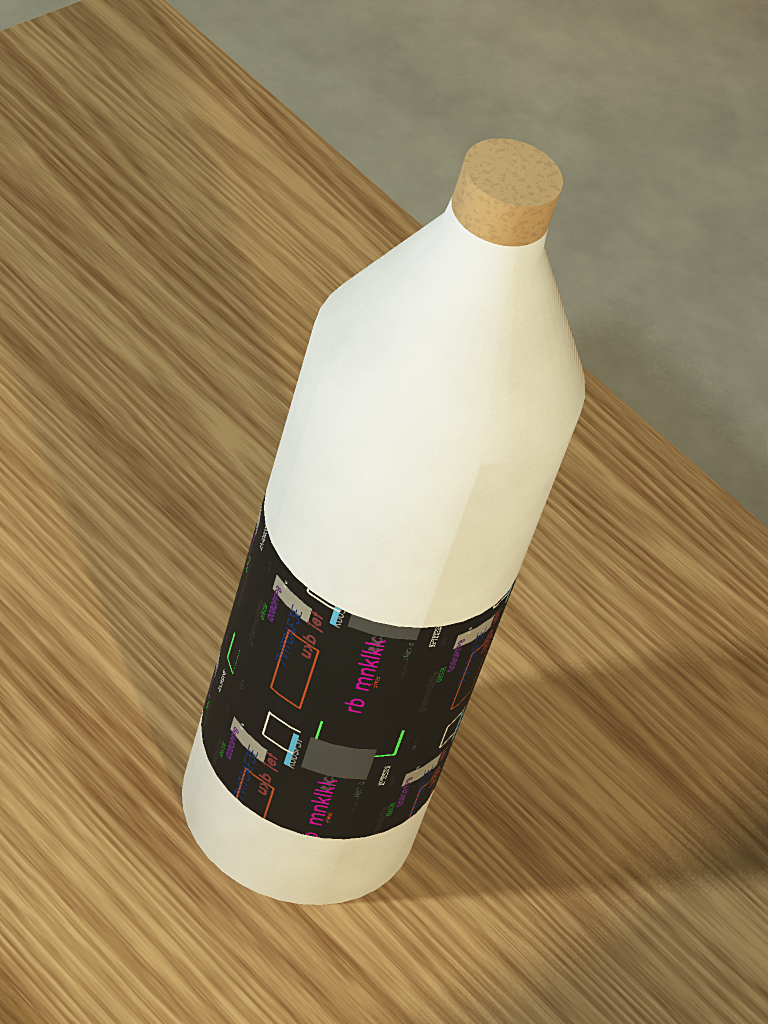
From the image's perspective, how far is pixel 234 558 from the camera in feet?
3.807

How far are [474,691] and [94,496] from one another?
0.558 feet

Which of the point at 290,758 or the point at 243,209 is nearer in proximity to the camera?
the point at 290,758

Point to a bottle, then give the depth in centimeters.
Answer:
(388, 542), 91.7 centimeters

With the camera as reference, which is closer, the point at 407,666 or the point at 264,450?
the point at 407,666

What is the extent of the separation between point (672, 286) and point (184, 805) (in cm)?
128.0

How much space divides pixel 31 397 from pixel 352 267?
174 millimetres

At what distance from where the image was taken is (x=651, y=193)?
92.69 inches

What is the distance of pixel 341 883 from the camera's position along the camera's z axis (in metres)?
1.048

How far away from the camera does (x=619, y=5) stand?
252.0 cm

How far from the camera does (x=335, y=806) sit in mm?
1012

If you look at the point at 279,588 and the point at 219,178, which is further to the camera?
the point at 219,178

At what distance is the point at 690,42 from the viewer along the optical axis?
8.225 feet

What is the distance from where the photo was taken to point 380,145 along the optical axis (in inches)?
91.26

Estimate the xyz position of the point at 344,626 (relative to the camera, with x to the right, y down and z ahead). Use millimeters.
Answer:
(-13, 37, 948)

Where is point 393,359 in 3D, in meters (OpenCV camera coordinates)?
(0.003, -0.046, 0.885)

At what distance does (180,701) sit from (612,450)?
24.8 cm

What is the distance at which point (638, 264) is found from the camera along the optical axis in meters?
2.290
